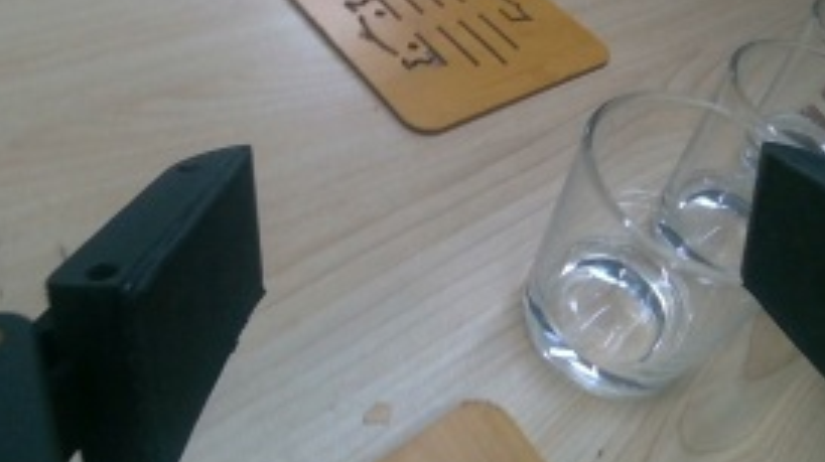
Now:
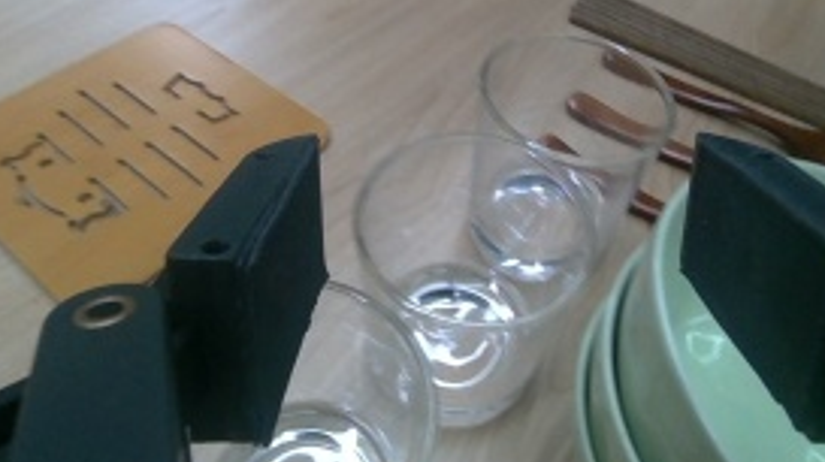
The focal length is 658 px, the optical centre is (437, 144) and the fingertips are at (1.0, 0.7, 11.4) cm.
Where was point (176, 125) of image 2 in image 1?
[483, 14]
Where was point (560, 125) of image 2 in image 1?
[820, 105]
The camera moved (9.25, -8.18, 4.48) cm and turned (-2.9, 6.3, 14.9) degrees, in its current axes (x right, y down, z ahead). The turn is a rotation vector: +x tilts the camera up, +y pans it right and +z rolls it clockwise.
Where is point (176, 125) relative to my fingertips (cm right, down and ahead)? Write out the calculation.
Same point in image 1: (483, 14)
Lens distortion: small
Without the rotation = (483, 14) rotated by (2.9, -6.3, -14.9) degrees = (372, -19)
Disparity in x = 372 - 176 = 196 px
Pixels from centre = 372 - 437 = -65 px
Depth = (focal length · move right - pixels from centre · move ahead) / disparity = (658 · 9.25 - (-65) · 4.48) / 196 = (6086.5 - (-291.2)) / 196 = 6377.7 / 196 = 32.5 cm
Right of the camera = (x - centre x) · depth / focal length = (176 - 437) · 32.5 / 658 = -12.9 cm
Down from the camera = (y - centre y) · depth / focal length = (125 - 144) · 32.5 / 658 = -0.9 cm
From the fingertips = (right, down, depth) - fingertips = (-12.9, -0.9, 32.5) - (1.0, 0.7, 11.4) = (-13.9, -1.6, 21.1) cm
If I closed now, would that point be between the fingertips? no
